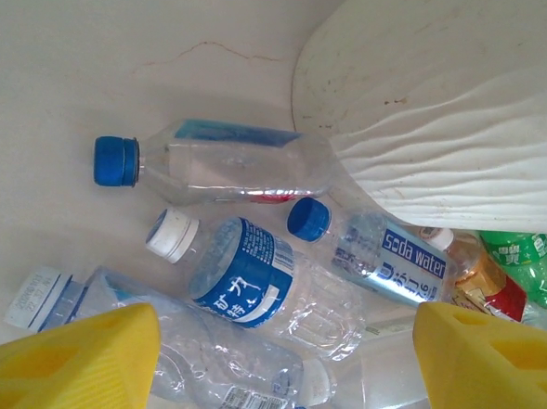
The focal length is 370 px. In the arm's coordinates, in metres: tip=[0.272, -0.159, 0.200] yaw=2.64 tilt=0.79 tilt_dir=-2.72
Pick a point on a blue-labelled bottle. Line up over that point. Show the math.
Blue-labelled bottle: pixel (365, 247)
Spot straight below the gripper: (146, 273)
Error right in the image ≈ 0.150 m
Error up in the image ≈ 0.016 m
Image right, in the arm's axes = (cos(yaw), sin(yaw)) = (cos(2.64), sin(2.64)) = (-0.877, 0.481)
Image up, in the arm's axes = (-sin(yaw), cos(yaw)) = (-0.481, -0.877)
Move = error right × image right + error up × image up = 0.150 × (-0.877, 0.481) + 0.016 × (-0.481, -0.877) = (-0.139, 0.058) m
Goal = tip + move = (0.272, -0.159) + (-0.139, 0.058) = (0.133, -0.101) m
Length of the move = √((-0.139)² + 0.058²) = 0.151 m
Lined up before the move (within 0.02 m)? 0.151 ≥ 0.02, so no
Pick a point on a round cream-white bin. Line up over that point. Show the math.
Round cream-white bin: pixel (431, 80)
Spot straight below the gripper: (146, 273)
Error right in the image ≈ 0.111 m
Error up in the image ≈ 0.104 m
Image right, in the arm's axes = (cos(yaw), sin(yaw)) = (cos(2.64), sin(2.64)) = (-0.877, 0.481)
Image up, in the arm's axes = (-sin(yaw), cos(yaw)) = (-0.481, -0.877)
Move = error right × image right + error up × image up = 0.111 × (-0.877, 0.481) + 0.104 × (-0.481, -0.877) = (-0.147, -0.038) m
Goal = tip + move = (0.272, -0.159) + (-0.147, -0.038) = (0.125, -0.197) m
Length of the move = √((-0.147)² + (-0.038)²) = 0.152 m
Lined up before the move (within 0.02 m)? 0.152 ≥ 0.02, so no
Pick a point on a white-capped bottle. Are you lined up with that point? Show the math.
White-capped bottle: pixel (216, 364)
Spot straight below the gripper: (146, 273)
Error right in the image ≈ 0.033 m
Error up in the image ≈ -0.052 m
Image right, in the arm's axes = (cos(yaw), sin(yaw)) = (cos(2.64), sin(2.64)) = (-0.877, 0.481)
Image up, in the arm's axes = (-sin(yaw), cos(yaw)) = (-0.481, -0.877)
Move = error right × image right + error up × image up = 0.033 × (-0.877, 0.481) + (-0.052) × (-0.481, -0.877) = (-0.004, 0.061) m
Goal = tip + move = (0.272, -0.159) + (-0.004, 0.061) = (0.268, -0.098) m
Length of the move = √((-0.004)² + 0.061²) = 0.061 m
Lined up (within 0.02 m)? 0.061 ≥ 0.02, so no
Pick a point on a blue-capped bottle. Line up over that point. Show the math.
Blue-capped bottle: pixel (198, 160)
Spot straight below the gripper: (146, 273)
Error right in the image ≈ 0.018 m
Error up in the image ≈ 0.071 m
Image right, in the arm's axes = (cos(yaw), sin(yaw)) = (cos(2.64), sin(2.64)) = (-0.877, 0.481)
Image up, in the arm's axes = (-sin(yaw), cos(yaw)) = (-0.481, -0.877)
Move = error right × image right + error up × image up = 0.018 × (-0.877, 0.481) + 0.071 × (-0.481, -0.877) = (-0.050, -0.054) m
Goal = tip + move = (0.272, -0.159) + (-0.050, -0.054) = (0.222, -0.213) m
Length of the move = √((-0.050)² + (-0.054)²) = 0.074 m
Lined up before the move (within 0.02 m)? 0.074 ≥ 0.02, so no
